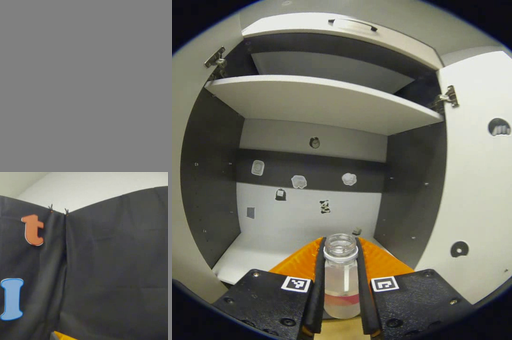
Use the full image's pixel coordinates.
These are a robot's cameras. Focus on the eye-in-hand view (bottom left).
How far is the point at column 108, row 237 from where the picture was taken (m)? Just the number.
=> 0.981
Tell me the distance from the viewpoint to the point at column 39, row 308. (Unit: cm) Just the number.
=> 88.2
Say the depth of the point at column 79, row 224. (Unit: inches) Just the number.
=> 44.3
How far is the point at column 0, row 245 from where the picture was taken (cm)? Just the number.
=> 71.7
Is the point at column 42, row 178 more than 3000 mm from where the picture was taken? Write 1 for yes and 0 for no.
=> 0
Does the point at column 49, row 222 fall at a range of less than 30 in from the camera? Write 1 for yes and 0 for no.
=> 0
